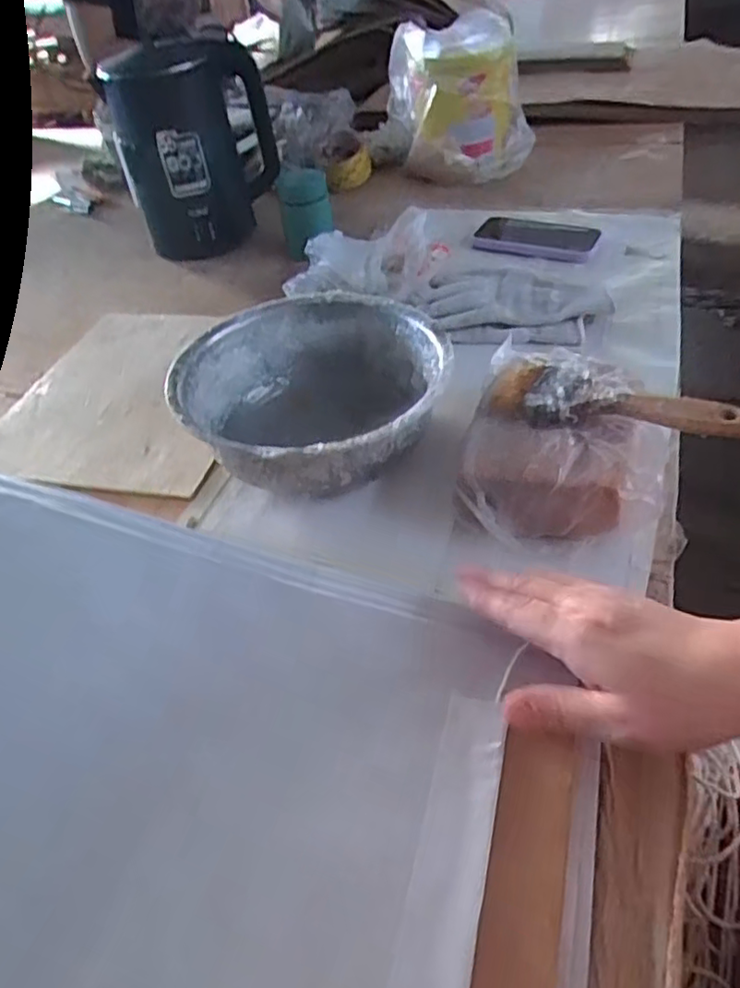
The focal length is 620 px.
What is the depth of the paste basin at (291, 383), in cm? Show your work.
Edge pixels: (164, 379), (448, 379)
True span ~ 23.5 cm
Span in the image = 448 - 164 = 284 px
Distance from the camera = focal length * true span / span in the image = 620 * 23.5 / 284 = 51.3 cm
